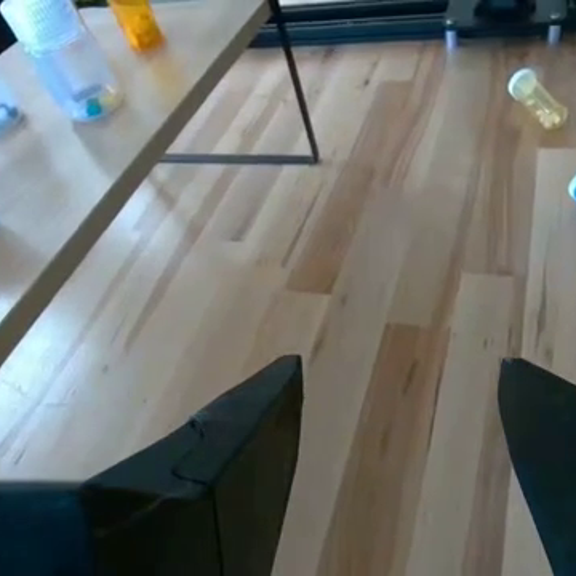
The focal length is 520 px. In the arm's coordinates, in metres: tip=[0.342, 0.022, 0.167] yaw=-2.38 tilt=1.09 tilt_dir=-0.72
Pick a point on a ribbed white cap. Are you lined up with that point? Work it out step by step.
Ribbed white cap: pixel (45, 23)
Spot straight below the gripper: below the image
Offset right in the image: about -0.176 m
Offset up in the image: about 0.226 m
Image right, in the arm's axes = (cos(yaw), sin(yaw)) = (cos(-2.38), sin(-2.38)) = (-0.724, -0.690)
Image up, in the arm's axes = (-sin(yaw), cos(yaw)) = (0.690, -0.724)
Move = offset right * image right + offset up * image up = -0.176 * (-0.724, -0.690) + 0.226 * (0.690, -0.724) = (0.283, -0.042) m
Goal = tip + move = (0.342, 0.022) + (0.283, -0.042) = (0.625, -0.020) m
Distance to move = sqrt(0.283^2 + (-0.042)^2) = 0.286 m
Lined up (within 0.02 m)? 0.286 >= 0.02, so no
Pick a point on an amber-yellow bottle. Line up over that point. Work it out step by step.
Amber-yellow bottle: pixel (148, 40)
Spot straight below the gripper: below the image
Offset right in the image: about -0.160 m
Offset up in the image: about 0.295 m
Image right, in the arm's axes = (cos(yaw), sin(yaw)) = (cos(-2.38), sin(-2.38)) = (-0.724, -0.690)
Image up, in the arm's axes = (-sin(yaw), cos(yaw)) = (0.690, -0.724)
Move = offset right * image right + offset up * image up = -0.160 * (-0.724, -0.690) + 0.295 * (0.690, -0.724) = (0.319, -0.103) m
Goal = tip + move = (0.342, 0.022) + (0.319, -0.103) = (0.661, -0.081) m
Distance to move = sqrt(0.319^2 + (-0.103)^2) = 0.335 m
Lined up before the move (within 0.02 m)? 0.335 >= 0.02, so no
